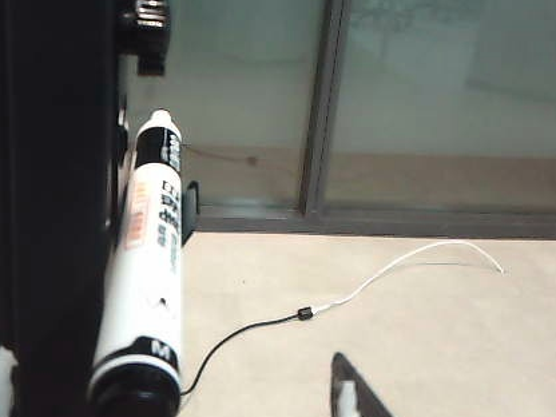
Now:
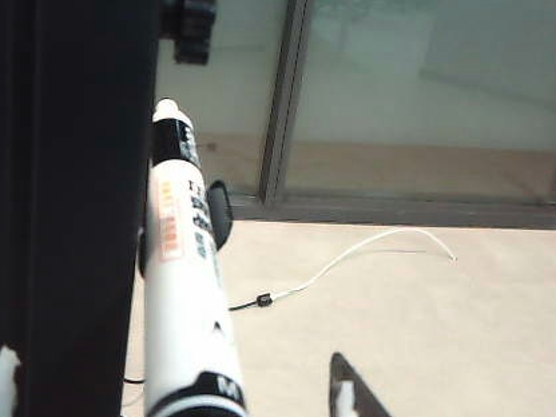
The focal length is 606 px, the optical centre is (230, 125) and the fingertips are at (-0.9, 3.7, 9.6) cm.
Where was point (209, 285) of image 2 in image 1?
[162, 269]
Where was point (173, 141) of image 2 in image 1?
[156, 146]
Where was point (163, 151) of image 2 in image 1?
[146, 156]
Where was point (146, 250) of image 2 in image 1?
[117, 242]
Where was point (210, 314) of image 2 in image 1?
[158, 292]
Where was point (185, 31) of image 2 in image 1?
[142, 47]
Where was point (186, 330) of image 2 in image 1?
[133, 304]
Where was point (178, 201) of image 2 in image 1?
[150, 198]
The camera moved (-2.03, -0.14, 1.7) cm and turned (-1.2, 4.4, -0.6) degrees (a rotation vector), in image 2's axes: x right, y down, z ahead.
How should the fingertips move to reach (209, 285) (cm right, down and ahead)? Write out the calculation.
In image 1: (162, 269)
Lens distortion: small
Corrected for the turn = (162, 269) rotated by (1.2, -4.4, 0.6) degrees = (113, 256)
Disparity in x = 113 − 209 = -96 px
Pixels from centre = 113 − 230 = -117 px
Depth = (focal length × move right − pixels from centre × move ahead) ÷ disparity = (606 × (-2.03) − (-117) × 1.7) ÷ (-96) = (-1230.18 − (-198.9)) ÷ (-96) = -1031.28 ÷ (-96) = 10.7 cm
Right of the camera = (x − centre x) × depth ÷ focal length = (209 − 230) × 10.7 ÷ 606 = -0.4 cm
Down from the camera = (y − centre y) × depth ÷ focal length = (285 − 125) × 10.7 ÷ 606 = 2.8 cm
Offset = (right, down, depth) − fingertips = (-0.4, 2.8, 10.7) − (-0.9, 3.7, 9.6) = (0.5, -0.9, 1.1) cm
Would closing now pinch that exact spot? maybe
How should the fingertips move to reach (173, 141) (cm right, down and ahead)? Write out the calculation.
In image 1: (156, 146)
Lens distortion: small
Corrected for the turn = (156, 146) rotated by (1.2, -4.4, 0.6) degrees = (108, 132)
Disparity in x = 108 − 173 = -65 px
Pixels from centre = 108 − 230 = -122 px
Depth = (focal length × move right − pixels from centre × move ahead) ÷ disparity = (606 × (-2.03) − (-122) × 1.7) ÷ (-65) = (-1230.18 − (-207.4)) ÷ (-65) = -1022.78 ÷ (-65) = 15.7 cm
Right of the camera = (x − centre x) × depth ÷ focal length = (173 − 230) × 15.7 ÷ 606 = -1.5 cm
Down from the camera = (y − centre y) × depth ÷ focal length = (141 − 125) × 15.7 ÷ 606 = 0.4 cm
Offset = (right, down, depth) − fingertips = (-1.5, 0.4, 15.7) − (-0.9, 3.7, 9.6) = (-0.6, -3.3, 6.1) cm
Would closing now pinch that exact spot? no
